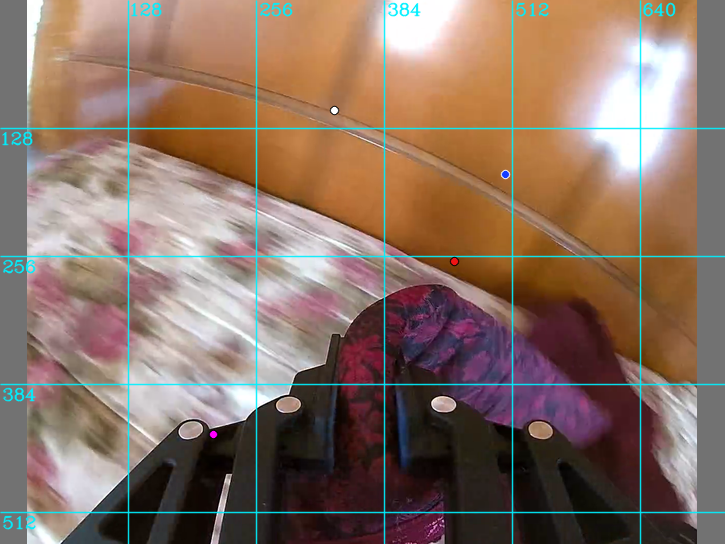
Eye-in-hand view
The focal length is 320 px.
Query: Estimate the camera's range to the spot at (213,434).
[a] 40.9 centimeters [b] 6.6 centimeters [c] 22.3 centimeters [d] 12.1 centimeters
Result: [b] 6.6 centimeters
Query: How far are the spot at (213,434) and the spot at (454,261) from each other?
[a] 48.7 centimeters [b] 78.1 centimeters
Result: [a] 48.7 centimeters
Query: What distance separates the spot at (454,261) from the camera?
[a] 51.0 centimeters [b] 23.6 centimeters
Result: [a] 51.0 centimeters
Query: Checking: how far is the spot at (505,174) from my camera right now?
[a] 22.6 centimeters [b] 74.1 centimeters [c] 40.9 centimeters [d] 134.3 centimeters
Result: [c] 40.9 centimeters
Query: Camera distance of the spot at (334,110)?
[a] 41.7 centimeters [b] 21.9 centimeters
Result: [a] 41.7 centimeters
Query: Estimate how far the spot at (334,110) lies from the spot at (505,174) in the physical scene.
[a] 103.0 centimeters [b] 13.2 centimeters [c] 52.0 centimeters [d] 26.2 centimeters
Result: [d] 26.2 centimeters
